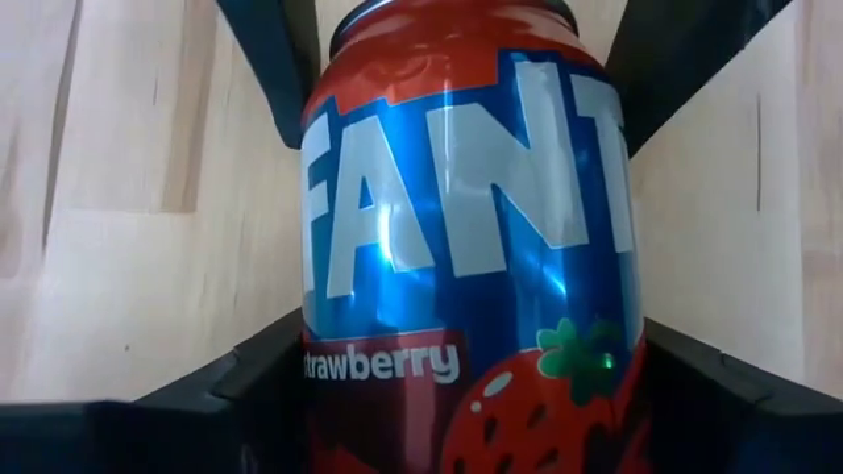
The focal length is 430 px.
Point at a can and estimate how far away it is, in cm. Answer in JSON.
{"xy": [476, 341], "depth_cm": 6.0}
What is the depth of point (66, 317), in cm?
12.0
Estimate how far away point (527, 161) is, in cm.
6.3
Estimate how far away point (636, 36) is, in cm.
8.5
